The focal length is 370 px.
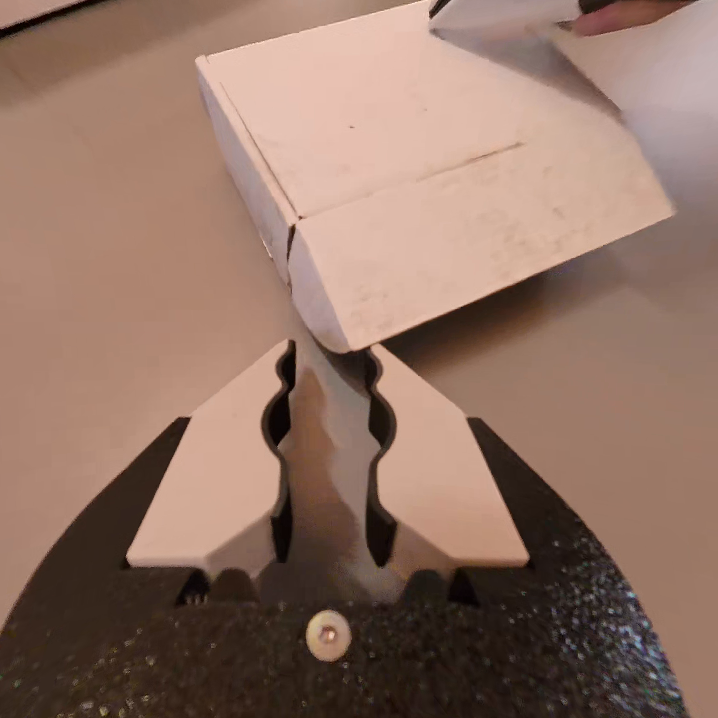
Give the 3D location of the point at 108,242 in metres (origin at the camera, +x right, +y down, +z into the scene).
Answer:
(-0.132, -0.060, 0.186)

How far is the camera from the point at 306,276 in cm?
14.2

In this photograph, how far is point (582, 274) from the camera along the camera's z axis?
20.9 cm

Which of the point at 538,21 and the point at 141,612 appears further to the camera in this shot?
the point at 538,21

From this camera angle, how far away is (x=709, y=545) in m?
0.158

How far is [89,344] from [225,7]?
26.6 centimetres

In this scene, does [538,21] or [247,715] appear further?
[538,21]

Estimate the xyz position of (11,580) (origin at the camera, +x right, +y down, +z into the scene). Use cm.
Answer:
(-13.2, 8.4, 12.2)

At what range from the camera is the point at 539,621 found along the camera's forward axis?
0.055m

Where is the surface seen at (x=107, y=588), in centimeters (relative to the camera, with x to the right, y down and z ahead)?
(-4.1, 3.7, 5.3)

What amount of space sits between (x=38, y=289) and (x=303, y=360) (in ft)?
0.445

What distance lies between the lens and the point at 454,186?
152 mm

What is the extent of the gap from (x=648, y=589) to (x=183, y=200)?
0.281 m

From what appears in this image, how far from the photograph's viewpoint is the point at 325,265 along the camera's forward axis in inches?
5.24

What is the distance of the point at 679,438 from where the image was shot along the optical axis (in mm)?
177

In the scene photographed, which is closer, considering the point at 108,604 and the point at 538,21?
the point at 108,604

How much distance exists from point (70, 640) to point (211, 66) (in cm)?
20.5

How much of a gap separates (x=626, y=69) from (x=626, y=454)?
0.274 m

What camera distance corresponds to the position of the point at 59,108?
0.219 meters

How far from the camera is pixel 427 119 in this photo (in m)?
0.162

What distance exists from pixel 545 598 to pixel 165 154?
0.859 feet
